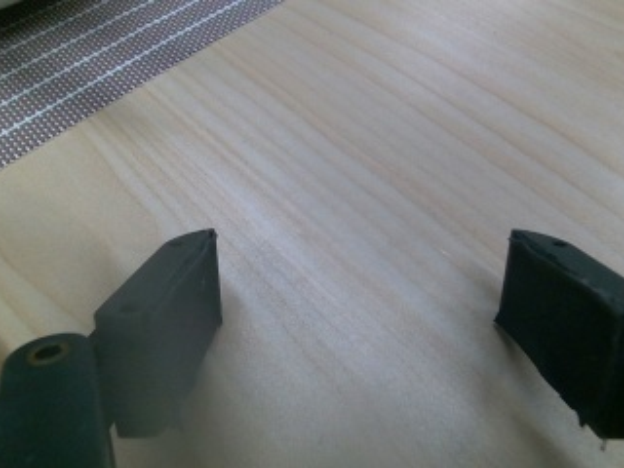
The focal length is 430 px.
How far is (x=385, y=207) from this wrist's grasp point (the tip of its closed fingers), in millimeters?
18

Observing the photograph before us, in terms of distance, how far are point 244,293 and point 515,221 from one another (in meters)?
0.077

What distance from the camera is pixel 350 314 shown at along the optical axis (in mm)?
105

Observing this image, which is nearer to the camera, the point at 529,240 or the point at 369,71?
the point at 529,240

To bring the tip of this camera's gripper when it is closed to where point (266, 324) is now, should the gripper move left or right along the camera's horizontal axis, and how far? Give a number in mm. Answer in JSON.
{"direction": "left", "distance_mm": 23}

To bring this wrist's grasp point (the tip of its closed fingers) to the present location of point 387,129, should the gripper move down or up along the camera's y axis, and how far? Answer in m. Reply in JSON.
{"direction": "up", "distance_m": 0.040}

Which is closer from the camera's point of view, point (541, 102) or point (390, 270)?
point (390, 270)

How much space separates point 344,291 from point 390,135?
55 millimetres

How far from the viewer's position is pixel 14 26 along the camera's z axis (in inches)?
6.49

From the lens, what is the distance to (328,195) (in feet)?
0.403

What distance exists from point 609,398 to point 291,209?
8.4 centimetres

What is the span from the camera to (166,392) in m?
0.067

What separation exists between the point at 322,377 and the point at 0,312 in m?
0.082

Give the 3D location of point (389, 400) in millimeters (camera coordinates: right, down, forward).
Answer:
(17, 38, 95)

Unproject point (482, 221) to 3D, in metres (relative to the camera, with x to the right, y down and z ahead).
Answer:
(0.048, -0.004, 0.117)

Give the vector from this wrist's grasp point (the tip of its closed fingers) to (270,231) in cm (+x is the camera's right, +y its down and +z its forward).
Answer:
(-2.4, -0.7, 0.6)

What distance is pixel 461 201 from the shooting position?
121 mm

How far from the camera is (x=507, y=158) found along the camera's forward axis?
128 millimetres

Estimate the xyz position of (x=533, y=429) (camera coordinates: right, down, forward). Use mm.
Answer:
(49, 43, 91)

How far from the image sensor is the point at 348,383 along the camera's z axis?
9.7 centimetres

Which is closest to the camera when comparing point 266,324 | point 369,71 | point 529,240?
point 529,240

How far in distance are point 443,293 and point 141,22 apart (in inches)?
5.91

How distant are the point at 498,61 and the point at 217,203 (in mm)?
112

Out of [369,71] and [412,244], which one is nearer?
[412,244]

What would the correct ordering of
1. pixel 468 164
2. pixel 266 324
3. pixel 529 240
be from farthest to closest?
pixel 468 164 > pixel 266 324 > pixel 529 240

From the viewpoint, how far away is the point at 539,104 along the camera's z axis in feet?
0.455

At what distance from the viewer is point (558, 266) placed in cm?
7.3
